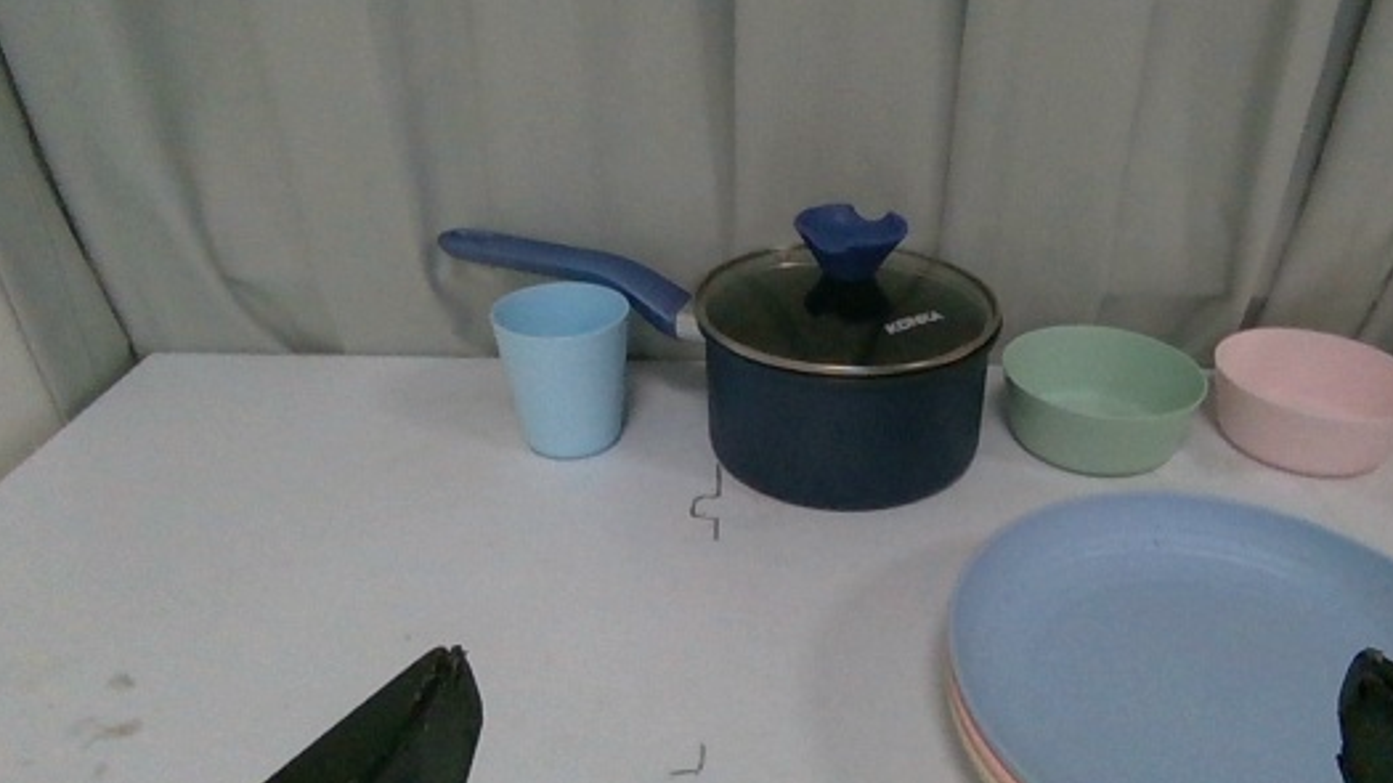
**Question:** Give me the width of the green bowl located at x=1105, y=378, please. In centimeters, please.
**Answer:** 11.1

